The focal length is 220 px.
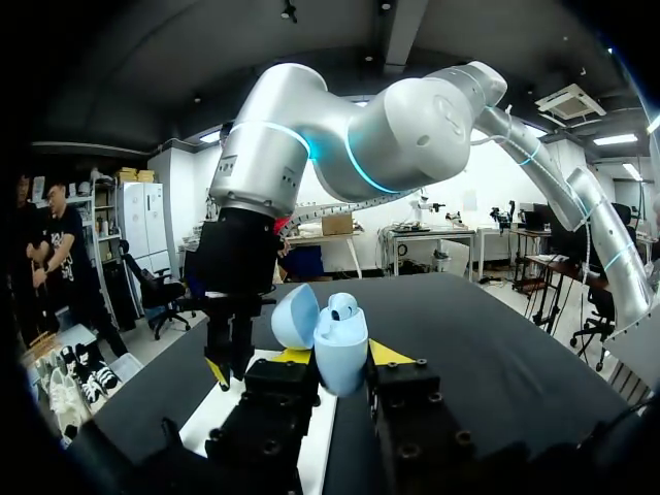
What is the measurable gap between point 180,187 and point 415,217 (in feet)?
12.550

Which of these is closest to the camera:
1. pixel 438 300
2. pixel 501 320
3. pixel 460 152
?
pixel 460 152

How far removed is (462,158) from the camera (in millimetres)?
146

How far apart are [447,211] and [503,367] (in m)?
2.882

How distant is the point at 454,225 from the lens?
90.54 inches

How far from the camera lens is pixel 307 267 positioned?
2.783 m

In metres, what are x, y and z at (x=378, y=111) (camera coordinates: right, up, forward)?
(0.026, 0.115, 0.140)

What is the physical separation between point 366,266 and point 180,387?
2.994 m

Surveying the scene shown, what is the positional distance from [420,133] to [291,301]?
0.461ft

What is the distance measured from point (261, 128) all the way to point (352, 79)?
10.345 feet

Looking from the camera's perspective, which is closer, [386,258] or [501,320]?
[501,320]

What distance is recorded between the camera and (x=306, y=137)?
0.641 ft

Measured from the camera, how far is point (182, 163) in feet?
8.989

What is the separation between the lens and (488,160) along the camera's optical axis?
263.8 centimetres

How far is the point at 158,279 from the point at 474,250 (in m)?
4.013

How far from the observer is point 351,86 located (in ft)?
7.477

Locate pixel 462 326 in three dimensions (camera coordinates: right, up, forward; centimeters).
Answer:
(21.0, -11.9, 33.5)

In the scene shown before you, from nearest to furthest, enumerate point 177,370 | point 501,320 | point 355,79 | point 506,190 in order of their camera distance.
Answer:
point 177,370, point 501,320, point 355,79, point 506,190

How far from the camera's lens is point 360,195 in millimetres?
221

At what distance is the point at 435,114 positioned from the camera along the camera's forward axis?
12.7cm

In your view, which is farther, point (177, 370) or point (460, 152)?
point (177, 370)

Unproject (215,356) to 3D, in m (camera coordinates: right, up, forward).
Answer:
(-0.131, -0.098, 0.176)
